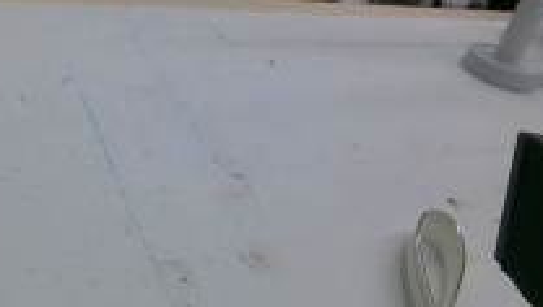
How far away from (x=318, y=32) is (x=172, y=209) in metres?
0.276

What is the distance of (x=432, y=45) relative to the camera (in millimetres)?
519

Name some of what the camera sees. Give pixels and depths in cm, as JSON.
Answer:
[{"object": "pale strap", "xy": [435, 261], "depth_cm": 25.6}]

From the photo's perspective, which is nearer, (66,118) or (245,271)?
(245,271)

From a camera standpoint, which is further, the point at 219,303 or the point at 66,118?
the point at 66,118

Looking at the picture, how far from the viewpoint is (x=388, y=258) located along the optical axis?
26.2 cm

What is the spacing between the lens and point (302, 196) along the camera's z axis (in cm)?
28.2

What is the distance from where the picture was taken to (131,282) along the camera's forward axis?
20.8 cm

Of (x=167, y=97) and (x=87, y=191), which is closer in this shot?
(x=87, y=191)

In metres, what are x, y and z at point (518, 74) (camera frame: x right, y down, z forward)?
(0.187, -0.062, 0.469)

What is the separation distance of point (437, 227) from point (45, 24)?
273 mm

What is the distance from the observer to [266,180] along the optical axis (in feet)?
0.933

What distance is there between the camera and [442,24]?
1.904ft

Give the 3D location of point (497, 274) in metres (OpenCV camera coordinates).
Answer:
(0.098, 0.053, 0.274)

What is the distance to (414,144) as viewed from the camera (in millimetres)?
357

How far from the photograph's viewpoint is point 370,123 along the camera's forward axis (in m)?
0.365

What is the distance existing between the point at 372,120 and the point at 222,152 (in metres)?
0.118

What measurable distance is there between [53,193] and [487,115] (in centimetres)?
31.1
